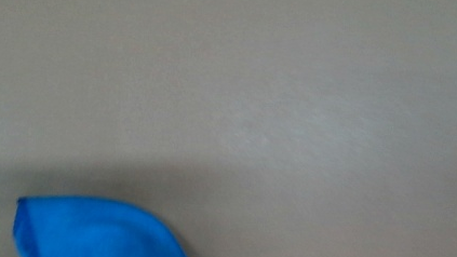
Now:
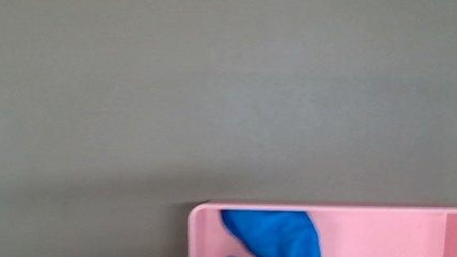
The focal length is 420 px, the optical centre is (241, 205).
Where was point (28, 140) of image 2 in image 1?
[123, 162]
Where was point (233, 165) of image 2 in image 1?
[437, 221]
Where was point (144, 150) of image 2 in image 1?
[304, 189]
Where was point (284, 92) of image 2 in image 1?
out of view
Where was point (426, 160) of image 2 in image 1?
out of view
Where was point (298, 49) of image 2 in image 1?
out of view
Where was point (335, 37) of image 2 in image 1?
out of view
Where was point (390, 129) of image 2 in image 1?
out of view
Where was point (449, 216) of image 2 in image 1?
out of view
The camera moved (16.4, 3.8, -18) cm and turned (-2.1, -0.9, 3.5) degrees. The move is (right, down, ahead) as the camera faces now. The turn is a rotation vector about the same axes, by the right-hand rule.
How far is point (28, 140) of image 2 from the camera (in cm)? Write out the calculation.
Match in image 1: (123, 162)
Lens distortion: small
With the camera's turn undone = (123, 162) rotated by (2.1, 0.9, -3.5) degrees = (127, 154)
Parallax in x = 127 - 28 = 99 px
Pixels from centre = 127 - 241 = -114 px
Depth = (focal length * move right - pixels from centre * move ahead) / parallax = (420 * 16.4 - (-114) * (-18)) / 99 = (6888 - 2052) / 99 = 4836 / 99 = 48.8 cm
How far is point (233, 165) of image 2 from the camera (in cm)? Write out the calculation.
Match in image 1: (437, 221)
Lens distortion: small
With the camera's turn undone = (437, 221) rotated by (2.1, 0.9, -3.5) degrees = (445, 193)
Parallax in x = 445 - 233 = 212 px
Pixels from centre = 445 - 241 = 204 px
Depth = (focal length * move right - pixels from centre * move ahead) / parallax = (420 * 16.4 - 204 * (-18)) / 212 = (6888 - (-3672)) / 212 = 10560 / 212 = 49.8 cm
